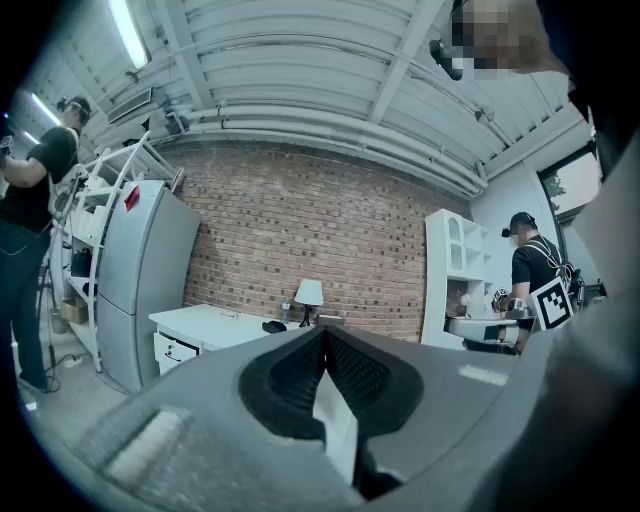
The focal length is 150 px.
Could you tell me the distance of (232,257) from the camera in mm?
1178

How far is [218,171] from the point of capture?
51.14 inches

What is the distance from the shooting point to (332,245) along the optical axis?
1.322 meters

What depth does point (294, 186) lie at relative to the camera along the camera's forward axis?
1.380 metres

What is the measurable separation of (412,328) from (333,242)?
116.9 centimetres

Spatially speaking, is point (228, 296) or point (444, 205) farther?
point (444, 205)

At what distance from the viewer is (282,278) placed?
3.969ft

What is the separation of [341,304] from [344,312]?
2.97 inches

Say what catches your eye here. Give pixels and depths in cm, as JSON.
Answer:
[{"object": "case", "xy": [273, 326], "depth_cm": 80.7}]

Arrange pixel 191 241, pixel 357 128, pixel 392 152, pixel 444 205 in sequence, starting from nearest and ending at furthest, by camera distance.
pixel 191 241 → pixel 357 128 → pixel 392 152 → pixel 444 205

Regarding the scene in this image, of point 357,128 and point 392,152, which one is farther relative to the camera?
point 392,152

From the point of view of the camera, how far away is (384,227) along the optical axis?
1432mm

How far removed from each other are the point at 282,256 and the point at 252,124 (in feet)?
4.474

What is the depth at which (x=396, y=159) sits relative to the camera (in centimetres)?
144.7

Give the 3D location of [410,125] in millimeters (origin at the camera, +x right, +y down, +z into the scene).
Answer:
(948, -1344, 1213)

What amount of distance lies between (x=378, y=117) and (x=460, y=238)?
1443 millimetres

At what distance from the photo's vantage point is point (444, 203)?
1653 millimetres

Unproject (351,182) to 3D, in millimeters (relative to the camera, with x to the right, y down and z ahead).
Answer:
(301, -701, 1478)
